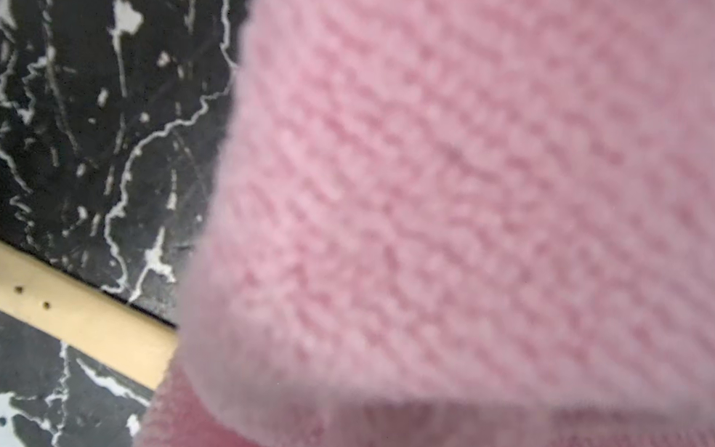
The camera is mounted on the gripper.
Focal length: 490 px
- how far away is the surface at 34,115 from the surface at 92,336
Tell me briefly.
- Going straight from the surface at 92,336 to the surface at 34,115 covers 4.5 cm.
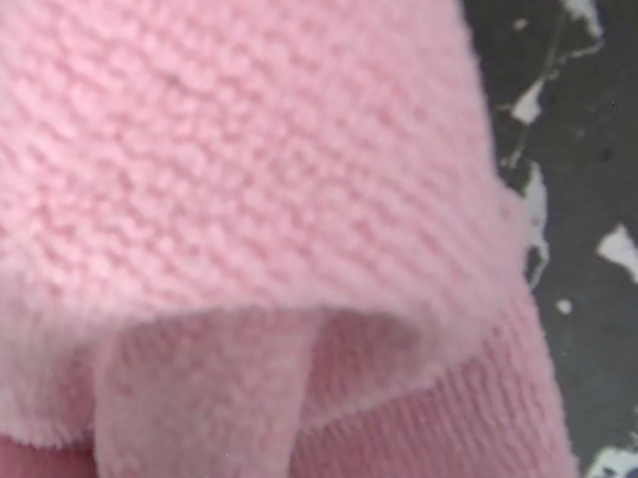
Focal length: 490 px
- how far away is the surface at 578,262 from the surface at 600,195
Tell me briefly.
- Going straight from the surface at 600,195 to the surface at 578,262 covers 1.2 cm.
